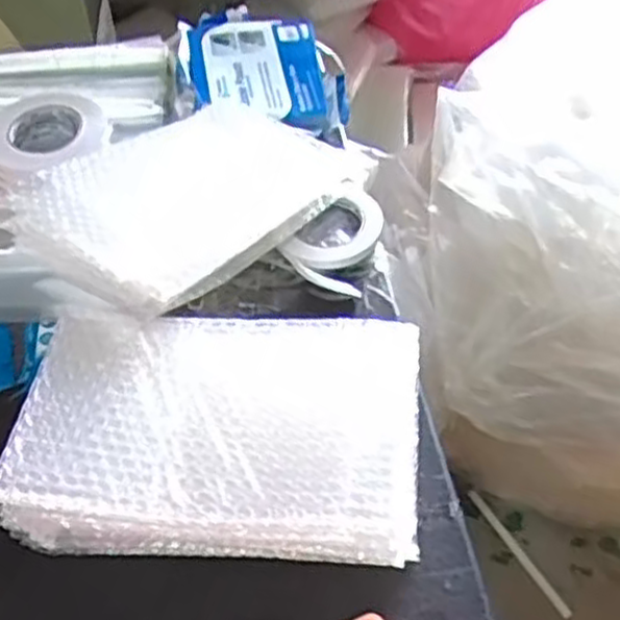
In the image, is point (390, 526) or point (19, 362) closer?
point (390, 526)

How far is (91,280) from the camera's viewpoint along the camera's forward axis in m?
0.70

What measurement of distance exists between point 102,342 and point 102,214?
0.412 ft

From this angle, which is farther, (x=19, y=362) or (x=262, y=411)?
(x=19, y=362)

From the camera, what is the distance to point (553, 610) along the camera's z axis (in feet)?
4.34

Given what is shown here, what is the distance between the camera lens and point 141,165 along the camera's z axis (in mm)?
786

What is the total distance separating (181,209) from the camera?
739 mm

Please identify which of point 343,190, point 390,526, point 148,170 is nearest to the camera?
point 390,526

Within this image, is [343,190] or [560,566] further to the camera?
[560,566]

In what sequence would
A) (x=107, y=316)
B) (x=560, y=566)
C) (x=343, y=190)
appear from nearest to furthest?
1. (x=107, y=316)
2. (x=343, y=190)
3. (x=560, y=566)

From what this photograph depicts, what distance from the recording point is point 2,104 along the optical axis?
3.095 ft

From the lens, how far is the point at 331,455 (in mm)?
577

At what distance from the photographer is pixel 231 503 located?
0.56m

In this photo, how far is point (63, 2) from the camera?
4.565 feet

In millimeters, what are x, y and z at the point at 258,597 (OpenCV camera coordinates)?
(-38, 214, 600)

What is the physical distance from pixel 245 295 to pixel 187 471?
0.816 feet

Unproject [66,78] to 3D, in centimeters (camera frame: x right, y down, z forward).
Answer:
(-28.8, -27.3, 96.5)

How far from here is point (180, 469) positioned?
58.7 cm

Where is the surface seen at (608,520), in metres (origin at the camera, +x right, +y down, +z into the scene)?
(0.492, 0.347, 1.336)

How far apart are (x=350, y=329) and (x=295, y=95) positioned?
402 millimetres

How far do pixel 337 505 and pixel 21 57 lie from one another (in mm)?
723

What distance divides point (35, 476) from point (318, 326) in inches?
9.61

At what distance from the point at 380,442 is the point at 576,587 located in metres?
0.97
